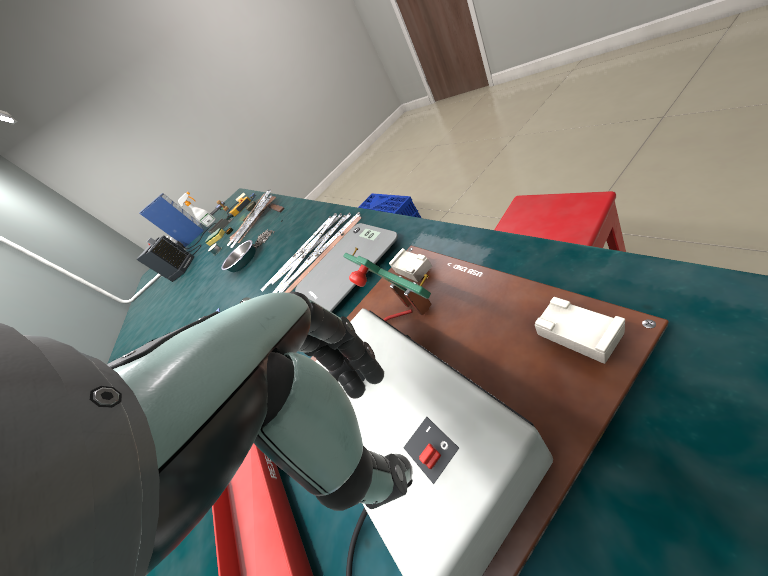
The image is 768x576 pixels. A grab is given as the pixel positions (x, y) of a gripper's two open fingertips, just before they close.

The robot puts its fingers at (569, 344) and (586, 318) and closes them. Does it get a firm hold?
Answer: No

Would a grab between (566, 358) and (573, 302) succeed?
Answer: Yes

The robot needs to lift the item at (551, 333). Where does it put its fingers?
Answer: [[561, 355], [593, 308]]

